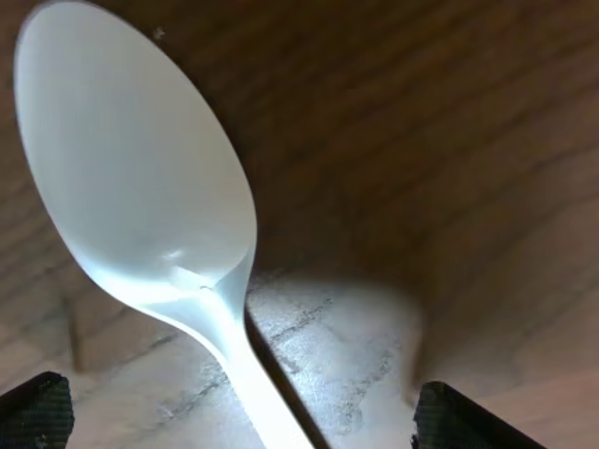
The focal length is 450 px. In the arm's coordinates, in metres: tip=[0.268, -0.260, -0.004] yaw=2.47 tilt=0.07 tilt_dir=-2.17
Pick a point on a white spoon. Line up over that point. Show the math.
White spoon: at (141, 181)
Spot straight below the gripper: (240, 386)
Gap right in the picture ≈ -0.019 m
Gap up in the picture ≈ 0.048 m
Picture right, in the arm's axes = (cos(yaw), sin(yaw)) = (cos(2.47), sin(2.47)) = (-0.783, 0.622)
Picture up, in the arm's axes = (-sin(yaw), cos(yaw)) = (-0.622, -0.783)
Move = gap right · picture right + gap up · picture up = -0.019 · (-0.783, 0.622) + 0.048 · (-0.622, -0.783) = (-0.015, -0.049) m
New position = tip + move = (0.268, -0.260) + (-0.015, -0.049) = (0.253, -0.309) m
Distance to move = √((-0.015)² + (-0.049)²) = 0.051 m
Lined up already (within 0.02 m)? 0.051 ≥ 0.02, so no
